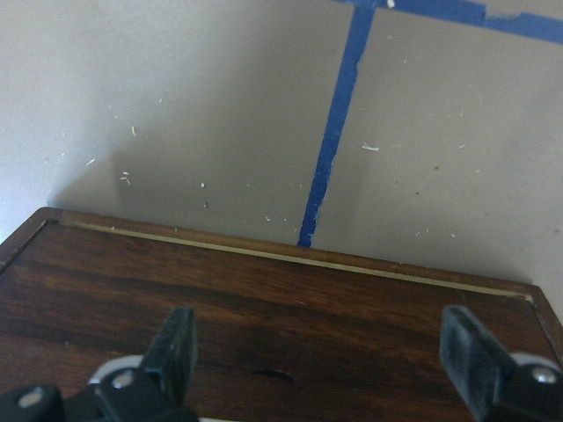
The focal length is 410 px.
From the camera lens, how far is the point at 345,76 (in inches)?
8.41

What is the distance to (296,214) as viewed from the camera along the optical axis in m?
0.268

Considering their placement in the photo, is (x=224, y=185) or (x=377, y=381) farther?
(x=224, y=185)

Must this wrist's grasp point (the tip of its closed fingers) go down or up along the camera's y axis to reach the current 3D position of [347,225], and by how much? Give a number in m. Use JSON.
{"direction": "up", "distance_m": 0.028}

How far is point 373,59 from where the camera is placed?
0.207m

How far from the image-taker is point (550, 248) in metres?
0.265

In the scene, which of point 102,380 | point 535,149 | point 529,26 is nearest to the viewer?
point 102,380

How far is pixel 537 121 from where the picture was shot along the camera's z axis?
21.7 centimetres

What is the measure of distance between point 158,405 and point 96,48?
0.200m

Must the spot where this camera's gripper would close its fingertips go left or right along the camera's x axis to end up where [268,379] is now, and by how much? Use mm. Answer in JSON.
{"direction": "left", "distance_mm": 21}

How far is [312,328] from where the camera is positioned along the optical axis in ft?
0.752

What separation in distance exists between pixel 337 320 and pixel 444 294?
7.8cm

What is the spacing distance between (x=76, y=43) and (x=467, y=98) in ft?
0.681

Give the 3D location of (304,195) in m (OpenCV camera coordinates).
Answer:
(0.010, -0.009, 0.259)

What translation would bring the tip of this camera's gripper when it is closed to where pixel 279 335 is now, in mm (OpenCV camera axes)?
(-16, 29, 63)

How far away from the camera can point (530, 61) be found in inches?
7.89

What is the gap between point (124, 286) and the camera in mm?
235

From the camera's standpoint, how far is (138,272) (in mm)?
245

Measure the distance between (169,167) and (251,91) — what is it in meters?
0.074

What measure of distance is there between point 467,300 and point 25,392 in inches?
9.61

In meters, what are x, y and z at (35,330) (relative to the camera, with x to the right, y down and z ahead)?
(-0.127, 0.060, 0.206)

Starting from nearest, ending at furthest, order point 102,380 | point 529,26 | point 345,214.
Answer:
1. point 102,380
2. point 529,26
3. point 345,214

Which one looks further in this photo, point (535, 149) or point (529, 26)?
point (535, 149)

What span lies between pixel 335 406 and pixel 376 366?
3.4cm

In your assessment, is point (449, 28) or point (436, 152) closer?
point (449, 28)

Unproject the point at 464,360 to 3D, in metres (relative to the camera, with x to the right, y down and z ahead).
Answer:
(0.053, 0.045, 0.123)

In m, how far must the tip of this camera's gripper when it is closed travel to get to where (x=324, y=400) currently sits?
0.064
